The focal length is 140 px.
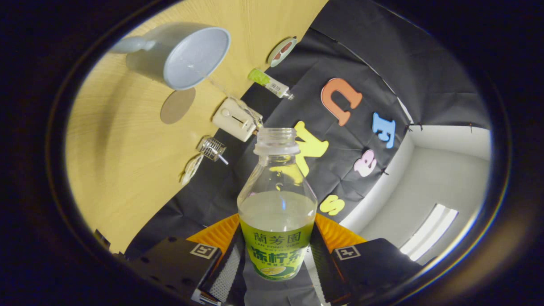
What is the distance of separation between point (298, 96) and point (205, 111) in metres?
0.541

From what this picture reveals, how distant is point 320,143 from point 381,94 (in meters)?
0.720

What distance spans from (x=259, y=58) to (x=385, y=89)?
1039mm

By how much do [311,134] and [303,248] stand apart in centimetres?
82.3

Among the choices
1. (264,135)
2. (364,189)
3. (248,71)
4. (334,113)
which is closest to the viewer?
(264,135)

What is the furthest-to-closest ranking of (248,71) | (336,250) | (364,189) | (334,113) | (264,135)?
(364,189) → (334,113) → (248,71) → (264,135) → (336,250)

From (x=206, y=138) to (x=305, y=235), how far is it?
23.57 inches

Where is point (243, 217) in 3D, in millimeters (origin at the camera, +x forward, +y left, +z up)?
(92, 21, -53)

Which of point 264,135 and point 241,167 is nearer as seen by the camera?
point 264,135

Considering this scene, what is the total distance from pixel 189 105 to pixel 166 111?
0.306ft

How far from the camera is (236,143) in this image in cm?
80.9

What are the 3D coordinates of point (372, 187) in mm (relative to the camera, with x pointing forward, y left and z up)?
(1045, -912, -362)

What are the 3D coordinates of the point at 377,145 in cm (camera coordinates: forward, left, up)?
(94.5, -85.4, 7.4)

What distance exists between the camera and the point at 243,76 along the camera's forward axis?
20.20 inches

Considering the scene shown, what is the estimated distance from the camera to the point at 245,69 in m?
0.473

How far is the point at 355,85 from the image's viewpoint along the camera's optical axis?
76.2 cm

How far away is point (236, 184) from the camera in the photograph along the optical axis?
891 mm

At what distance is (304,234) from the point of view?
0.087 m

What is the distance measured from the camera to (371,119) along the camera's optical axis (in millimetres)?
871

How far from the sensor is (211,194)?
0.887 meters

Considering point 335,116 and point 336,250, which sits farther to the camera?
point 335,116

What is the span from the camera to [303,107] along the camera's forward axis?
0.788 metres

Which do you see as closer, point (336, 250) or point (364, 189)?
point (336, 250)
